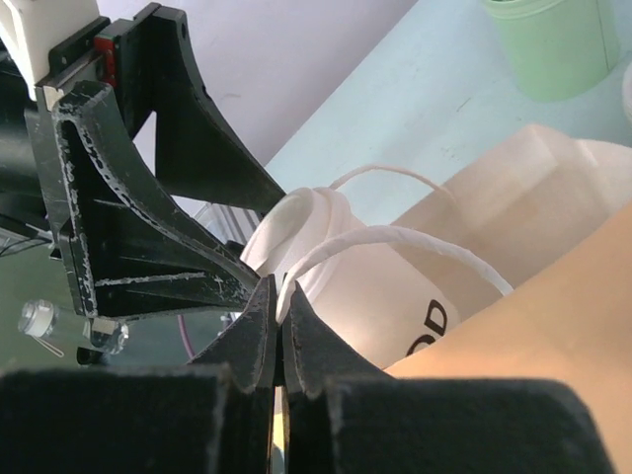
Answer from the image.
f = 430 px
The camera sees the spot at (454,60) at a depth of 63.9 cm.
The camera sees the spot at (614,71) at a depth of 49.3 cm.
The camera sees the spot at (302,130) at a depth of 79.0 cm.
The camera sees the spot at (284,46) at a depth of 75.3 cm.
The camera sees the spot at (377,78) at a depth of 72.4 cm.
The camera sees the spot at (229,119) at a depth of 79.4 cm.
